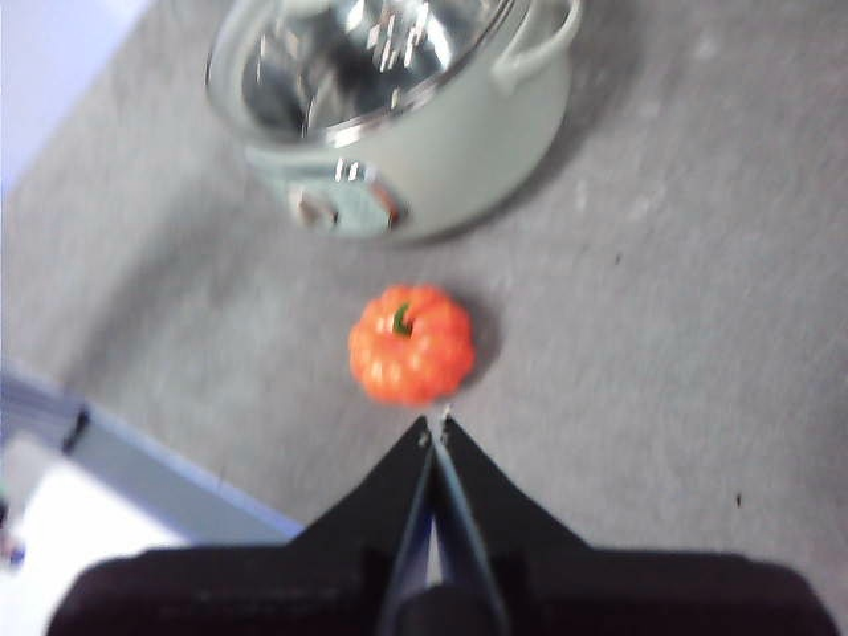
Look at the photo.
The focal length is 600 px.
Along the approach direction, how far is the pot at pixel (404, 113) past the fingertips? Use centimetres. Answer in a sentence.
The pot at pixel (404, 113) lies ahead of the gripper tips, along the gripper axis, by 24.3 centimetres.

would 40 centimetres of forward travel leave the gripper short of the pumpkin at pixel (412, 343)
(yes/no)
no

Would a move to the left bring the gripper in line with the pumpkin at pixel (412, 343)? (yes/no)
yes

Would you say the pot at pixel (404, 113) is left or right of the gripper? Answer in a sentence.
From the hand's current position, the pot at pixel (404, 113) is to the left.

